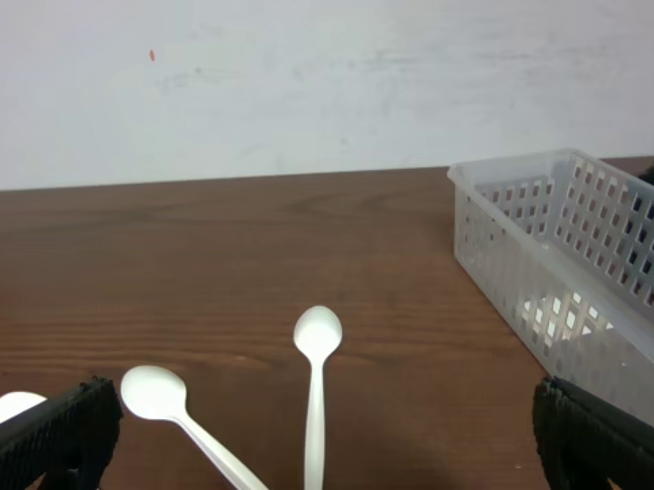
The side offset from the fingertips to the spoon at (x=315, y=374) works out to 0.3 cm to the left.
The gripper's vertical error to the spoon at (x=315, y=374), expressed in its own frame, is 14.5 cm down.
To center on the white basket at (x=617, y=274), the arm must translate right.
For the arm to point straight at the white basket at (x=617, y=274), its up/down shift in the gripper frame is 10.2 cm down.
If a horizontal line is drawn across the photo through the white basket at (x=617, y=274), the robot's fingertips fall below it.
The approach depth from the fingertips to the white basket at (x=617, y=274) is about 23.4 cm.
